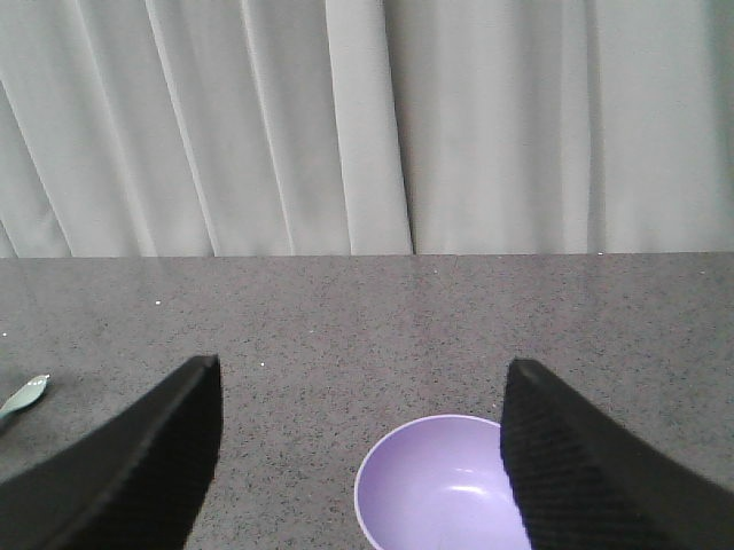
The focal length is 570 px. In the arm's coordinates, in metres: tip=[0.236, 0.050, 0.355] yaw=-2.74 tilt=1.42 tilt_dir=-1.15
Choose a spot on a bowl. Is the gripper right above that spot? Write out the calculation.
Bowl: at (431, 486)
Going straight down, the gripper lands: below the picture
Error right in the picture ≈ 0.018 m
Error up in the picture ≈ 0.192 m
Picture right, in the arm's axes = (cos(yaw), sin(yaw)) = (cos(-2.74), sin(-2.74)) = (-0.920, -0.391)
Picture up, in the arm's axes = (-sin(yaw), cos(yaw)) = (0.391, -0.920)
Move = error right × picture right + error up × picture up = 0.018 × (-0.920, -0.391) + 0.192 × (0.391, -0.920) = (0.059, -0.184) m
Target = tip + move = (0.236, 0.050) + (0.059, -0.184) = (0.295, -0.134) m
Distance to move = √(0.059² + (-0.184)²) = 0.193 m
Lined up (within 0.02 m)? 0.193 ≥ 0.02, so no
